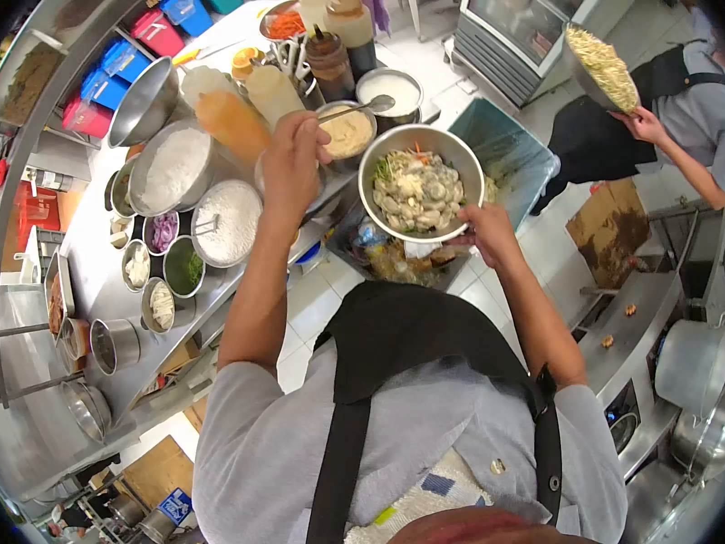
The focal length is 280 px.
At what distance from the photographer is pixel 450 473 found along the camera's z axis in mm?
133

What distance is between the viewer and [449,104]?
1.293m

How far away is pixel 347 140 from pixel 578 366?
0.519 metres

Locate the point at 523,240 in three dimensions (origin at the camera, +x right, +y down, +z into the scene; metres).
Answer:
(0.811, -0.160, 1.235)

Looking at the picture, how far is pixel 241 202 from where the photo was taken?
448 mm

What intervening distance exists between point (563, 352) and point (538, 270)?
113.8 cm

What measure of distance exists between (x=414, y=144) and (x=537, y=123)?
1.442m

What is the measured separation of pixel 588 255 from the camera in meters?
1.202

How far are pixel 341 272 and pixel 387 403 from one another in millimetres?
1171

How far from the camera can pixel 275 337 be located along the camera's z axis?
371 mm

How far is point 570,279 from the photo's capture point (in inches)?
47.26

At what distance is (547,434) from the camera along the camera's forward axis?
0.166 m

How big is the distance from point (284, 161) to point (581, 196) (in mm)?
1704

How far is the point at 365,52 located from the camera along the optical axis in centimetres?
38.9

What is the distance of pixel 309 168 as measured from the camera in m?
0.282

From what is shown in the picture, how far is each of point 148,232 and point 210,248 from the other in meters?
0.222

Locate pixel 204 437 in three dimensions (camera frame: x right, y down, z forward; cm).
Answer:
(-15.5, 16.2, 20.7)

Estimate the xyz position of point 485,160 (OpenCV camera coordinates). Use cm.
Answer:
(50.0, -45.5, 99.5)
